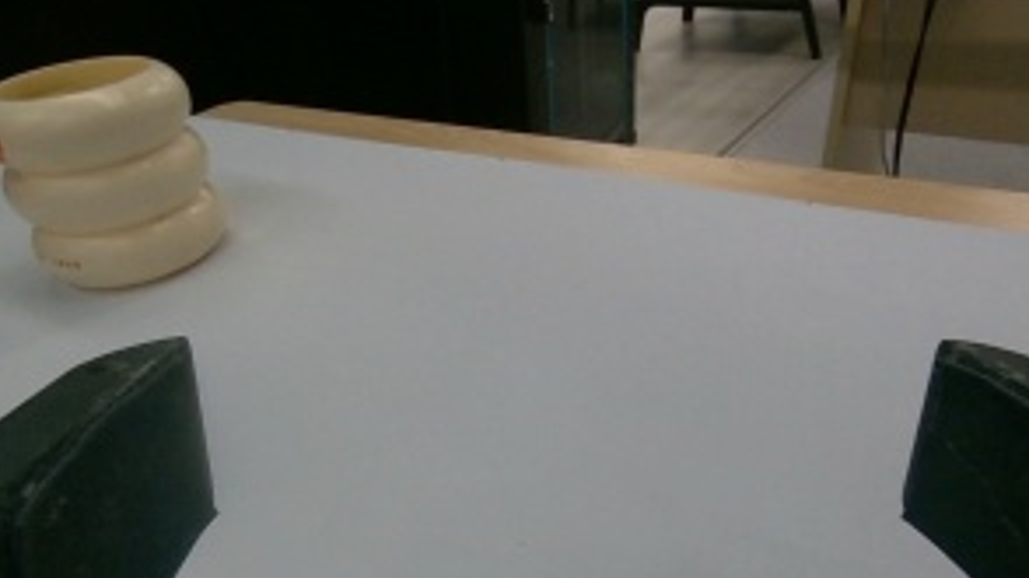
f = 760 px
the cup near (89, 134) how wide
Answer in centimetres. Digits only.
9.8

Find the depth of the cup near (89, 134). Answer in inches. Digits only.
14.0

